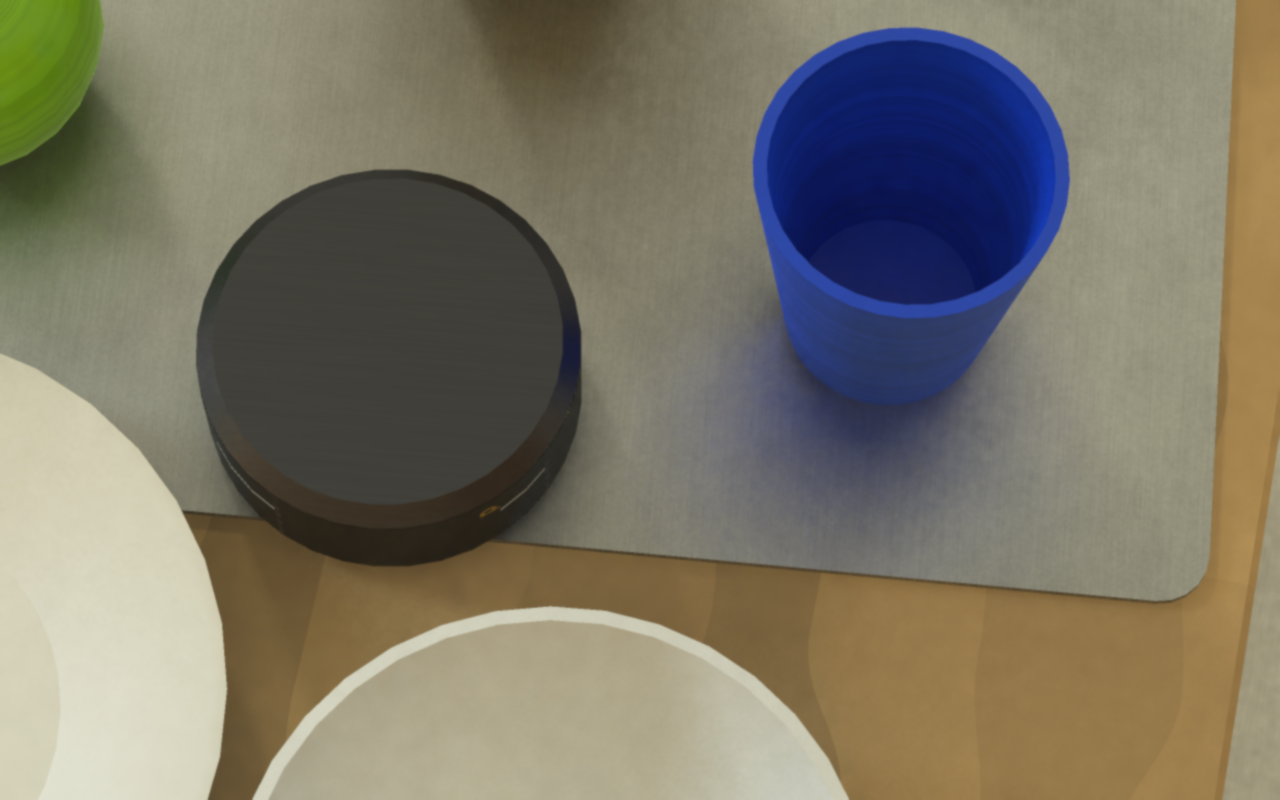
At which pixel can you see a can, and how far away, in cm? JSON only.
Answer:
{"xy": [390, 367], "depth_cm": 88.5}

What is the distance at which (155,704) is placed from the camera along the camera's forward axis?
34.64 inches

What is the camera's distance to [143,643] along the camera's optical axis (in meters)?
0.885

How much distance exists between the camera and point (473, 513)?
881 mm

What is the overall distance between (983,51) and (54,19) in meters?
0.206

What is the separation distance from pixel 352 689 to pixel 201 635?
0.042 m

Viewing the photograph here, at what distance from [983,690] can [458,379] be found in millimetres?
136

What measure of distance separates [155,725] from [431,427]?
88mm

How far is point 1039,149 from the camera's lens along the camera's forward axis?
865 mm

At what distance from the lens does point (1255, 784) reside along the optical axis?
5.256 feet

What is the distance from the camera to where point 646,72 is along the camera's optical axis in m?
0.949

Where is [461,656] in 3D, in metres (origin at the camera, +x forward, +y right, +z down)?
(0.871, -0.038, 0.055)

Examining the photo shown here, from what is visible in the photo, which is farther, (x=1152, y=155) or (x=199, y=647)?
(x=1152, y=155)

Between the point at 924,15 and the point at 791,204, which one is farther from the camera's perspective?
the point at 924,15

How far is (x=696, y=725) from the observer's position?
876mm

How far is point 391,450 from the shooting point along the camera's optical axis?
878 mm

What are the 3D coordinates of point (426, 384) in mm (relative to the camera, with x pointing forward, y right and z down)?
(884, -47, -3)
